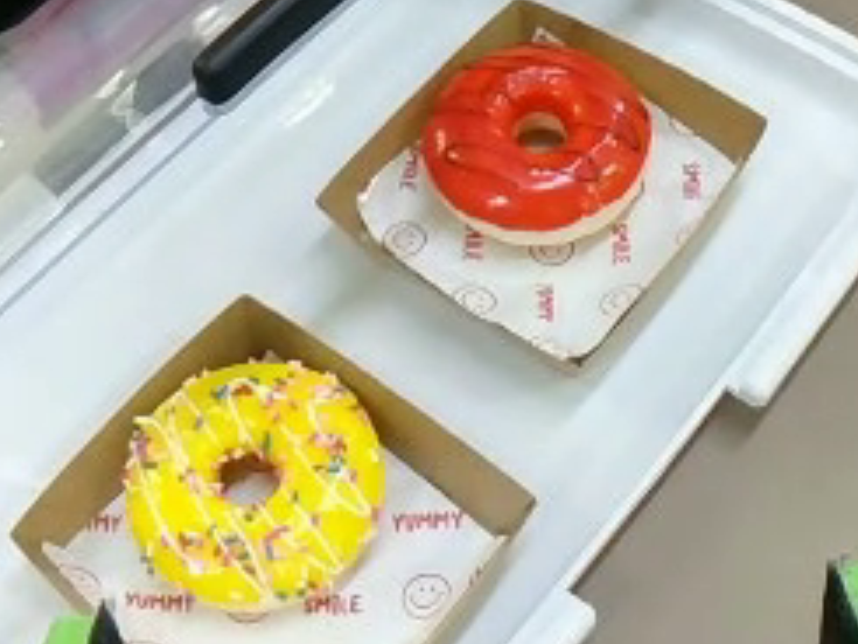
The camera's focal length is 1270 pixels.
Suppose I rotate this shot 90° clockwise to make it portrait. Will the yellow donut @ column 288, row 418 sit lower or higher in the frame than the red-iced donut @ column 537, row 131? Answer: Higher.
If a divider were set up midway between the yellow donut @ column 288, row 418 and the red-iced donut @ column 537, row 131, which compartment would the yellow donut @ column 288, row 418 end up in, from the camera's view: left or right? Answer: Left.
